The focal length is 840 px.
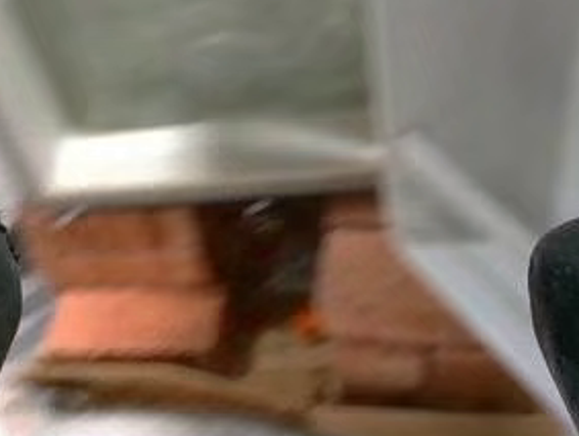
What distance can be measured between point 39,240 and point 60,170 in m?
0.113

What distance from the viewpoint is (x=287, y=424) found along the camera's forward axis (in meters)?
0.899

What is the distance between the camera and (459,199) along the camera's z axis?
57.1 cm

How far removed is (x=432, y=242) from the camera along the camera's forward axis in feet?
2.100

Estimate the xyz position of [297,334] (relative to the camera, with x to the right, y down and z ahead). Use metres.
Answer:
(0.009, 0.134, 0.960)

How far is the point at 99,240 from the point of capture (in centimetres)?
91.7

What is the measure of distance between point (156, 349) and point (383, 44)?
1.641 ft

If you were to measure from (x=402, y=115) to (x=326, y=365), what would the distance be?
357 millimetres

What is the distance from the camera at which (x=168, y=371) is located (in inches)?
35.29

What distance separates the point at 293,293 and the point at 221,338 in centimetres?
11.2

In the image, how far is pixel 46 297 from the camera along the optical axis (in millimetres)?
1065

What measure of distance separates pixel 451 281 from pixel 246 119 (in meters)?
0.313

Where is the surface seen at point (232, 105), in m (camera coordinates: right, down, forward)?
(-0.060, -0.117, 0.863)

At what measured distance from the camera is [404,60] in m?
0.526

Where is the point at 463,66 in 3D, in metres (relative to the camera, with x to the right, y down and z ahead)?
(0.104, -0.091, 0.508)

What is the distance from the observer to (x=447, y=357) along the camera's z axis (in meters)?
0.807

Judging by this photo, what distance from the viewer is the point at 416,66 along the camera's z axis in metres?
0.525

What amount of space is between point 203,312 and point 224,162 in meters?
0.186
